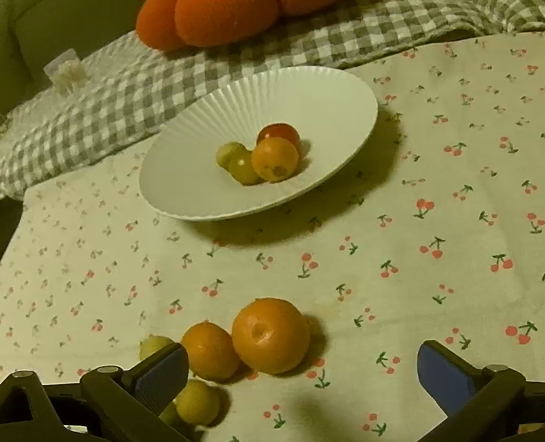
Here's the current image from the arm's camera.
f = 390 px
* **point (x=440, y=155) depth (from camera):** 10.8 in
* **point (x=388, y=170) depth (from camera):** 11.3 in
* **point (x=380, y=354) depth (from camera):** 7.6 in
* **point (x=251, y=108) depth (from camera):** 15.2 in
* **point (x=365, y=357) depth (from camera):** 7.6 in
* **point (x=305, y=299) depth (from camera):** 9.3 in
